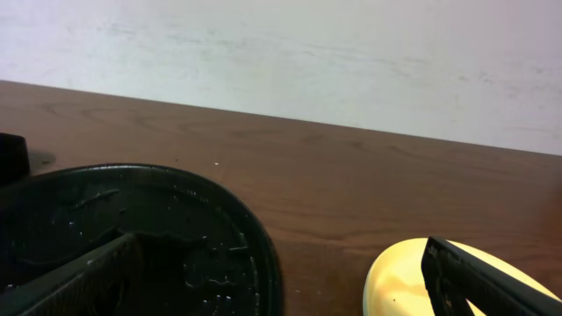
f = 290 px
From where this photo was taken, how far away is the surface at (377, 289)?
0.251m
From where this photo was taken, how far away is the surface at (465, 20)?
0.496m
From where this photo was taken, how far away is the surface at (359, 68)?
0.556m
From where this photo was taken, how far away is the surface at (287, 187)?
0.409m
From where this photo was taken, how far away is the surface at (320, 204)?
0.382m
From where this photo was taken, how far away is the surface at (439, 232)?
0.359m
